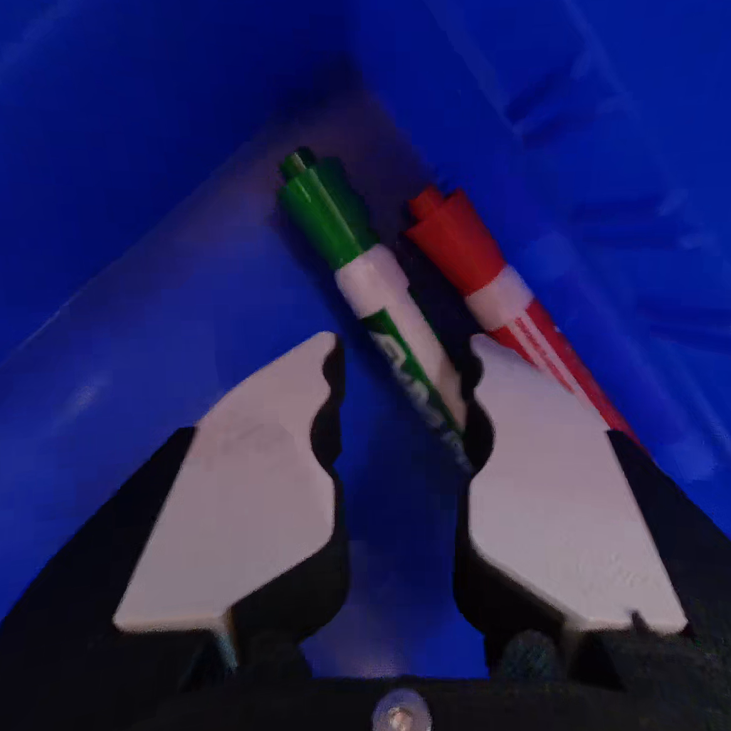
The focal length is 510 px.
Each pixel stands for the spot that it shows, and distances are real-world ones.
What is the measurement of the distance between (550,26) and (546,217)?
0.042 m

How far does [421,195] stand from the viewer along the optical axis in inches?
4.96

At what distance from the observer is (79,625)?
2.53 inches

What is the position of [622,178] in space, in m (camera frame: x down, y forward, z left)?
(-0.029, 0.077, -0.041)

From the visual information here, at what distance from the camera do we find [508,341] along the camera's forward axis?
135 mm

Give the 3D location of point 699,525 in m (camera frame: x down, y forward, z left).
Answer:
(0.024, 0.071, -0.051)

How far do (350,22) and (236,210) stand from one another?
0.172 feet

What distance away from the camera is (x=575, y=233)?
100 mm

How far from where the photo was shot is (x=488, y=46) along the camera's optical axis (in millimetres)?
81

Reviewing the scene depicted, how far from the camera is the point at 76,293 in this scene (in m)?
0.139

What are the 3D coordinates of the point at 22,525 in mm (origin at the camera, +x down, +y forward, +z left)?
(46, 154, 97)

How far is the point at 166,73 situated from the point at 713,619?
4.41 inches

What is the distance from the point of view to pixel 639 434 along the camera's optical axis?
146 millimetres

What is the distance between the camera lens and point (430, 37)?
0.093m

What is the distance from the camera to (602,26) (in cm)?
6.1
